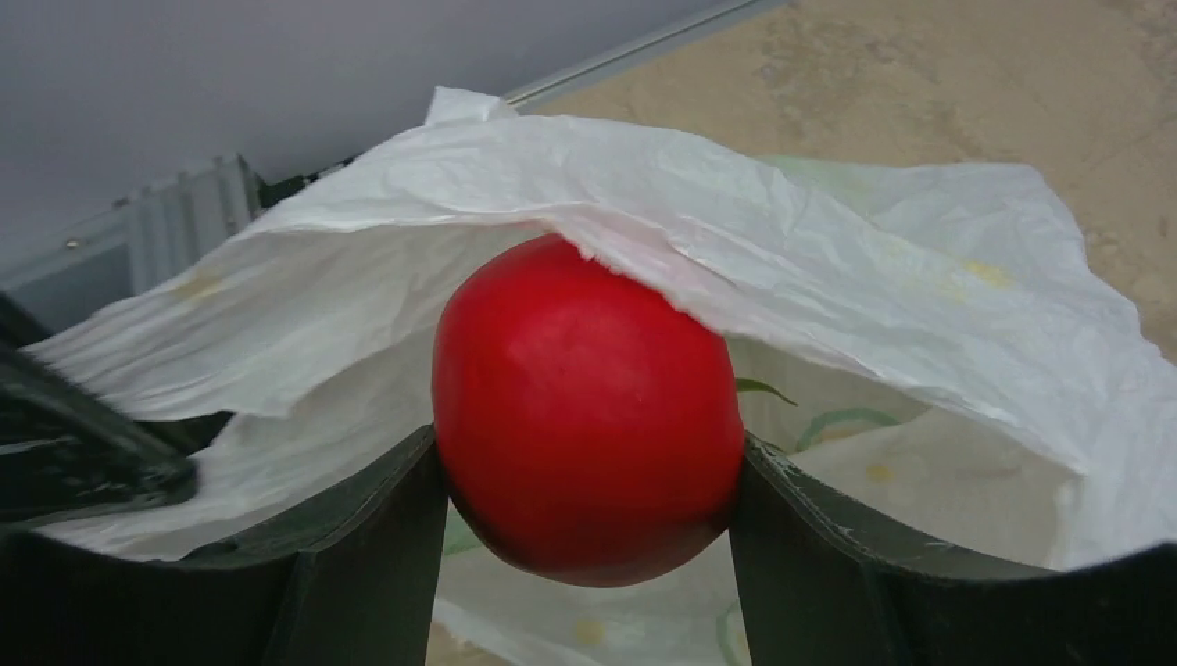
The red fruit located at (586,410) has a width of 0.060 metres.
Between the red fruit located at (586,410) and the plastic bag located at (283,326), the more distant from the lens is the plastic bag.
